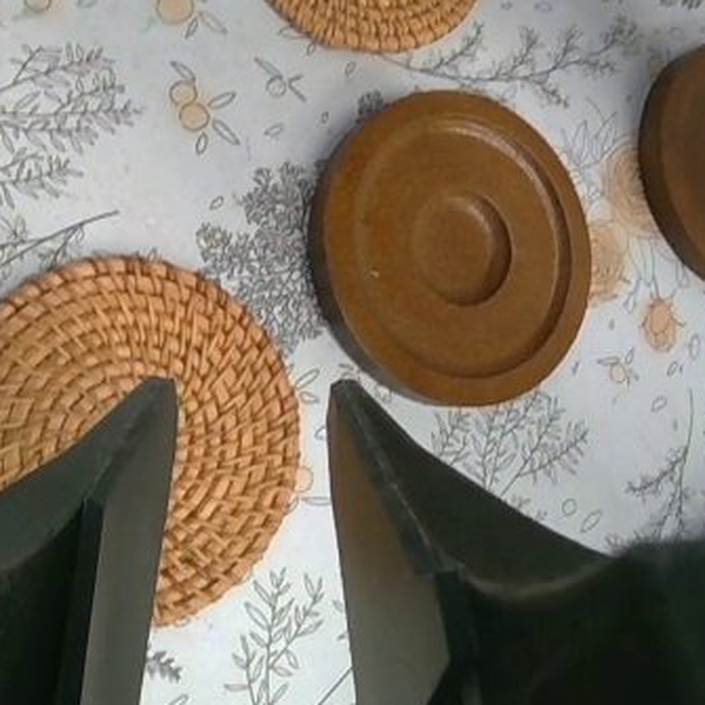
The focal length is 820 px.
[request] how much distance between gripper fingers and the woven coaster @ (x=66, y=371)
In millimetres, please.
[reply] About 98 mm
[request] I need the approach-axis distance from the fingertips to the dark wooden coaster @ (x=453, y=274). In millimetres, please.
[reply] About 105 mm
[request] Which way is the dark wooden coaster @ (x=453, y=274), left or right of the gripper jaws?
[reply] Right
